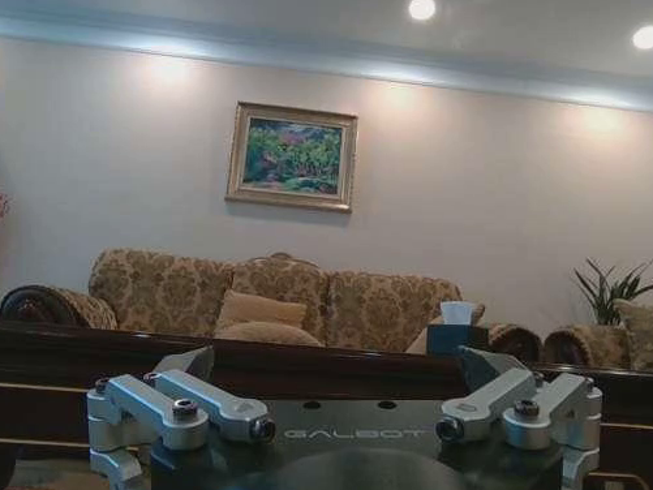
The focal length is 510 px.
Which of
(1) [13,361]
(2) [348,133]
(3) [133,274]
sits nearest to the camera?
(1) [13,361]

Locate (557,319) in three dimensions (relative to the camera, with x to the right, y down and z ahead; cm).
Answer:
(143.9, 46.9, 321.7)

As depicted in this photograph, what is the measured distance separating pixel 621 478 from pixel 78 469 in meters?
1.729

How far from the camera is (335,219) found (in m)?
3.201

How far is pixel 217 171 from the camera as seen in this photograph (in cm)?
316.3

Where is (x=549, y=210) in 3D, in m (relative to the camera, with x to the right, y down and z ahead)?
(1.471, -0.228, 3.398)

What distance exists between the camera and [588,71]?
357.4cm

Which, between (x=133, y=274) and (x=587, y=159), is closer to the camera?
(x=133, y=274)

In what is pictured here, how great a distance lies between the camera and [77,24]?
127.08 inches

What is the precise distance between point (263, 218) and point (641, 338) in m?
2.053

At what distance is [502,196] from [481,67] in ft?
3.017

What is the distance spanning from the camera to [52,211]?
2.977 m

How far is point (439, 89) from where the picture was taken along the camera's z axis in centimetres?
347.5

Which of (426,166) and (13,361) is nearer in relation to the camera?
(13,361)

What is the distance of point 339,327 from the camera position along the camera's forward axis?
8.934ft

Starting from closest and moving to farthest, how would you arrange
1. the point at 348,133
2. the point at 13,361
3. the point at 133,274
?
the point at 13,361 < the point at 133,274 < the point at 348,133

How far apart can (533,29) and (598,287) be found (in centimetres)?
168.0

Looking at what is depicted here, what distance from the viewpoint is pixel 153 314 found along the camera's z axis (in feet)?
8.590

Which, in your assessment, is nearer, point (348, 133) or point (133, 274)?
point (133, 274)

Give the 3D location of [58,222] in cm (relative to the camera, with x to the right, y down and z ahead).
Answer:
(-159.2, -13.5, 296.9)

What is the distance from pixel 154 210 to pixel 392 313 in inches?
60.73

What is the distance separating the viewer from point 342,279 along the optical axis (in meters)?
2.854

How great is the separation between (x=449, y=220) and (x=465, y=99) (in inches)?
34.37
